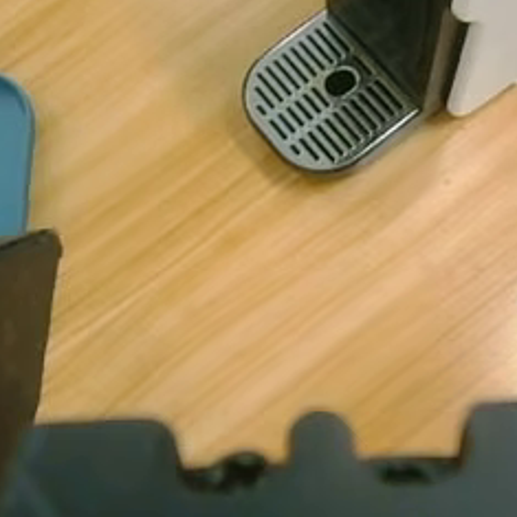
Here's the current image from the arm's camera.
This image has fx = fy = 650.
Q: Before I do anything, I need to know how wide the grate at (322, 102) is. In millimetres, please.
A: 73 millimetres wide.
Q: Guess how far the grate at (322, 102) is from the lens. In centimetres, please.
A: Maybe 35.9 centimetres.
